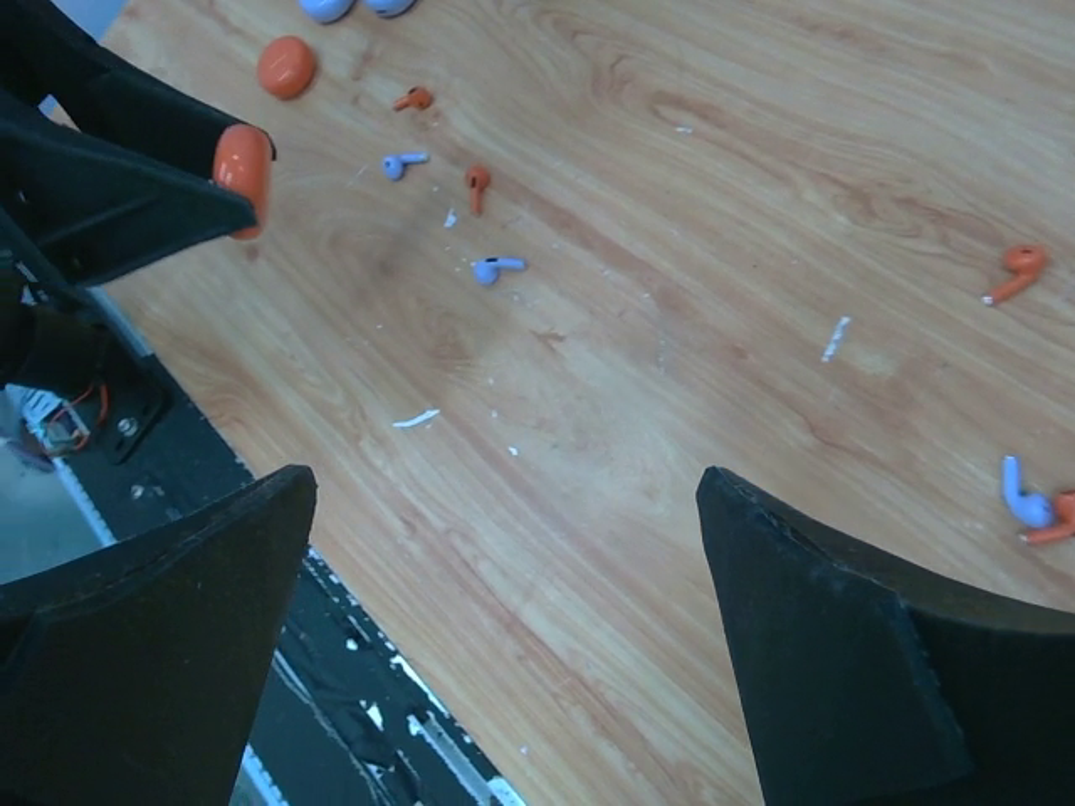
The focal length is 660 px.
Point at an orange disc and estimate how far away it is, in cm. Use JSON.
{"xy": [289, 62], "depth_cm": 50.4}
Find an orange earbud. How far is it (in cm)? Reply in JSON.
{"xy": [1025, 261], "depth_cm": 30.5}
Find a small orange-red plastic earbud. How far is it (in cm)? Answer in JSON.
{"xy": [420, 99], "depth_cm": 46.4}
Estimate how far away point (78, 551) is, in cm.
50.3
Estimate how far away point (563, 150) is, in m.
0.421
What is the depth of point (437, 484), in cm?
40.5
